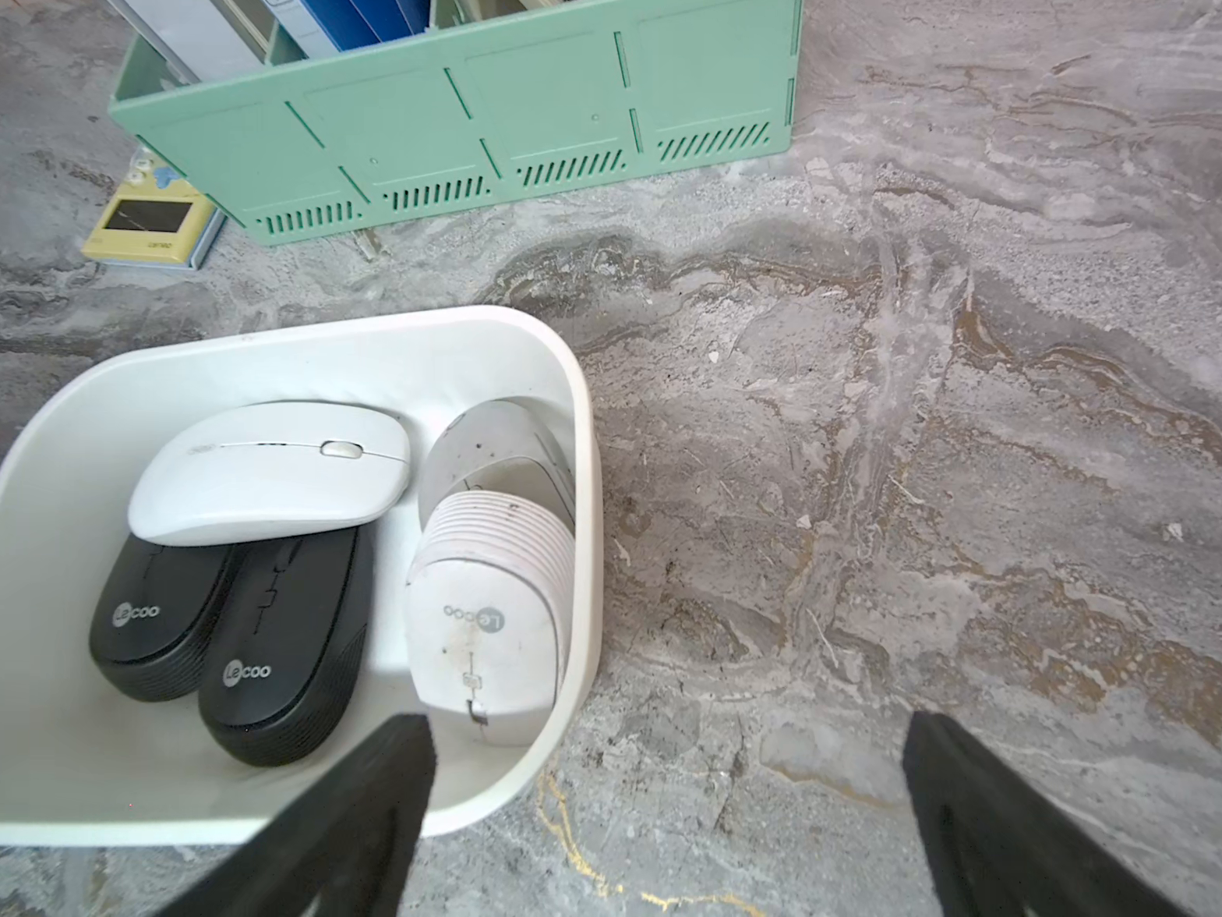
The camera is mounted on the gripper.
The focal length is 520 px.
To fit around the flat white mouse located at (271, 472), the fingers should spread 0.061 m.
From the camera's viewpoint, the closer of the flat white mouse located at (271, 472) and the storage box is the storage box.
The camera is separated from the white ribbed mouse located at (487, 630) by 0.173 m.
